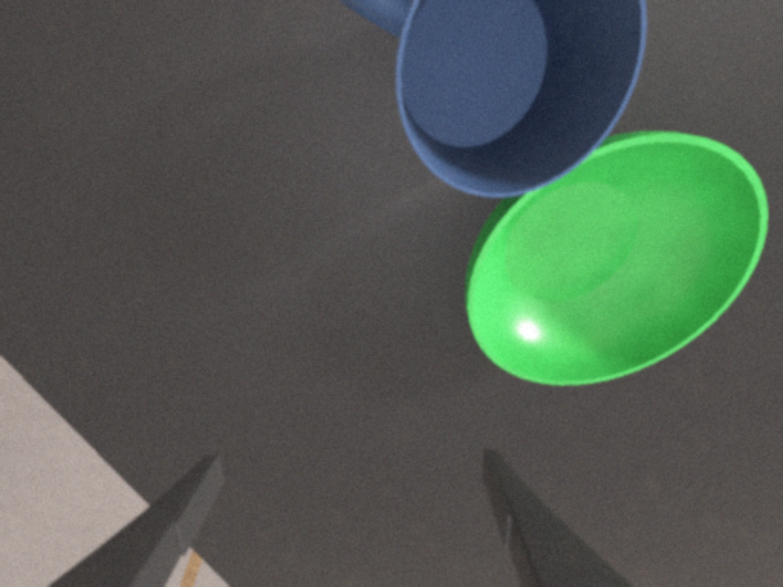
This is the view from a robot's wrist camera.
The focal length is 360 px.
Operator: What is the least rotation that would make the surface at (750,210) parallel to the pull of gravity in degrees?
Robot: 4
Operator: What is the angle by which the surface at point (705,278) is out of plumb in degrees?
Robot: 19
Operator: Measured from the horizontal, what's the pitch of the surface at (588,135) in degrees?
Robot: 88
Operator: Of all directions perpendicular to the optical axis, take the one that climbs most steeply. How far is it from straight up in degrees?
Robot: 56
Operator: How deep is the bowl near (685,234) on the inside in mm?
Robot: 52
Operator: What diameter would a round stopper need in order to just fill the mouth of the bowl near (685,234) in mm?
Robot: 162
